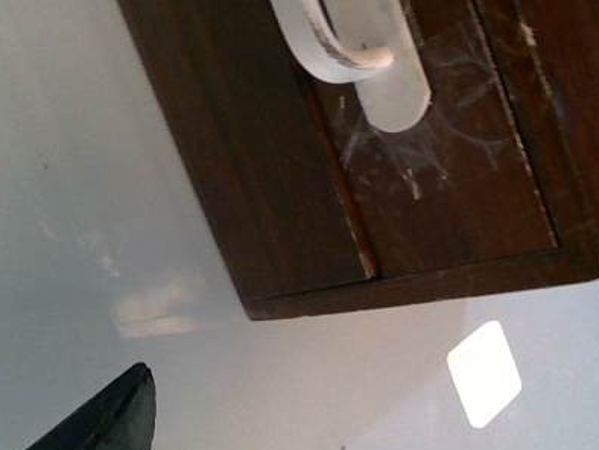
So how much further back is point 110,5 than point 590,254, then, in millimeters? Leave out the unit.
159
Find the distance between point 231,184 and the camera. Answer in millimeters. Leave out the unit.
300
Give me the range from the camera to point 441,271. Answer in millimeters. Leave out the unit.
217
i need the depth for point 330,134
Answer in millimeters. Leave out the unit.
239
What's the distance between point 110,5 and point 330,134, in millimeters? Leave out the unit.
166
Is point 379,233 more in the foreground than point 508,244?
No.
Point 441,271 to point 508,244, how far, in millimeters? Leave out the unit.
31
